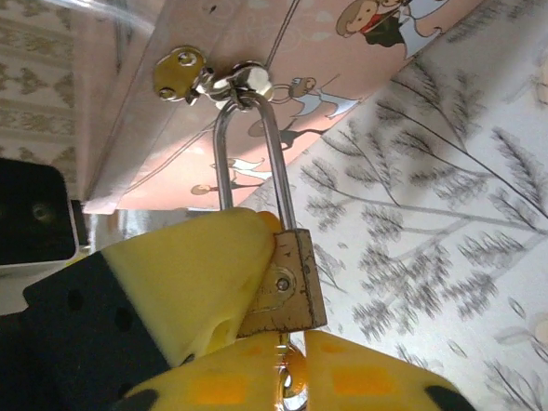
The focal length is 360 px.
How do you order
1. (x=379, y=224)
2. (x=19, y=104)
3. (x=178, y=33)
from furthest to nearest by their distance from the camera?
(x=19, y=104)
(x=379, y=224)
(x=178, y=33)

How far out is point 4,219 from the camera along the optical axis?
134 mm

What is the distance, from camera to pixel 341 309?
15.4 centimetres

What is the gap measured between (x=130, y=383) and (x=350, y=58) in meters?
0.113

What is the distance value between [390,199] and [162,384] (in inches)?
3.98

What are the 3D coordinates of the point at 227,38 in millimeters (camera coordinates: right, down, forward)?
(-12, -45, 98)

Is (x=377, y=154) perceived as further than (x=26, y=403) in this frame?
Yes

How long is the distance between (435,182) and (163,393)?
10.3cm

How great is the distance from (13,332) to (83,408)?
1.34 inches

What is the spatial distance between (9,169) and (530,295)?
184 millimetres

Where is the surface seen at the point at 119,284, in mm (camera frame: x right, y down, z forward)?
(-37, 19, 88)

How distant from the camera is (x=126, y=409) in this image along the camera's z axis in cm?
6.0

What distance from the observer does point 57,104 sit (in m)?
0.681

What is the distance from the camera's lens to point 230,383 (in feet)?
0.235

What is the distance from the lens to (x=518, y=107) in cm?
10.1

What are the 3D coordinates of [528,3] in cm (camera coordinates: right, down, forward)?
(7.2, -5.7, 10.0)

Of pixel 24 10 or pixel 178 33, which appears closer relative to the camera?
pixel 178 33

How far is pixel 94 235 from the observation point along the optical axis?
0.602m

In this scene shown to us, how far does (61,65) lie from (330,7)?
2.460 feet

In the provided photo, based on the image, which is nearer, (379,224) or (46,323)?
(46,323)

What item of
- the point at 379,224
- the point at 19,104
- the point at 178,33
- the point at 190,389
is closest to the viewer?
the point at 190,389

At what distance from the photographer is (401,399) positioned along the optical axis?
0.194 ft

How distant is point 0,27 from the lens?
0.637m
